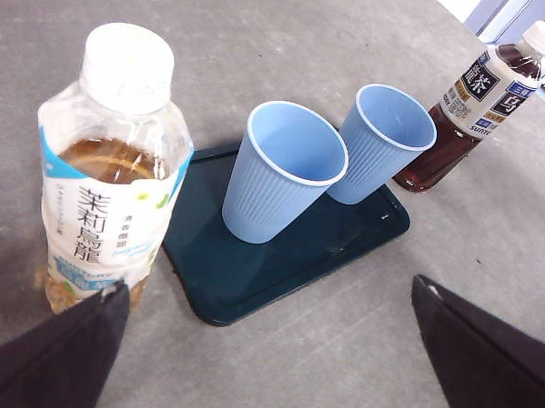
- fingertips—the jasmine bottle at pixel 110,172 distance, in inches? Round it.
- 3 inches
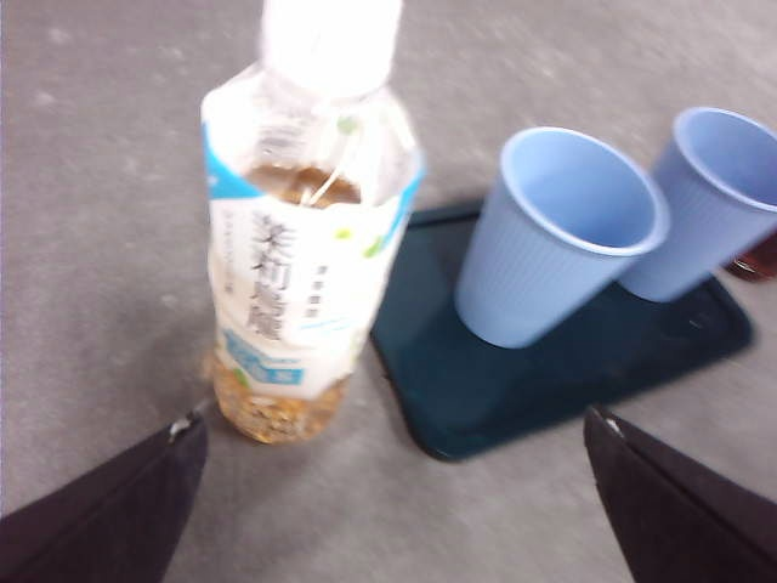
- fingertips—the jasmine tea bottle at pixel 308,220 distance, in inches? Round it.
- 2 inches
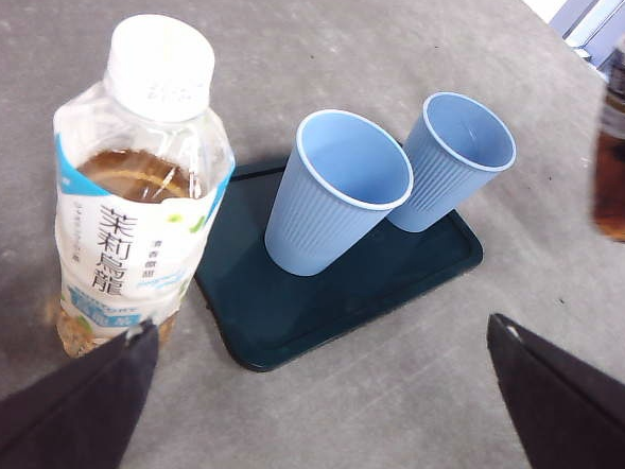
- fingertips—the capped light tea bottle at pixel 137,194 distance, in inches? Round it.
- 3 inches
